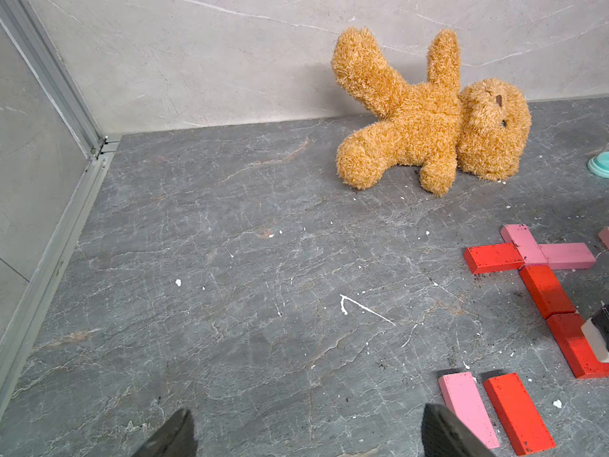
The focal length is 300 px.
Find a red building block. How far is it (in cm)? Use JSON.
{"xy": [563, 324], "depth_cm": 31.7}
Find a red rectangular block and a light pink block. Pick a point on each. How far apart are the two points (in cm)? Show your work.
Red rectangular block: at (522, 421), depth ≈ 26.5 cm
Light pink block: at (567, 255), depth ≈ 36.9 cm
Difference across the image ≈ 19.0 cm
Depth difference = 36.9 − 26.5 = 10.4 cm
Distance = √(difference across the image² + depth difference²) = √(19.0² + 10.4²) = 21.7 cm
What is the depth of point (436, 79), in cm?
45.0
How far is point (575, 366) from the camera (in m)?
0.299
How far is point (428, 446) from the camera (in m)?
0.090
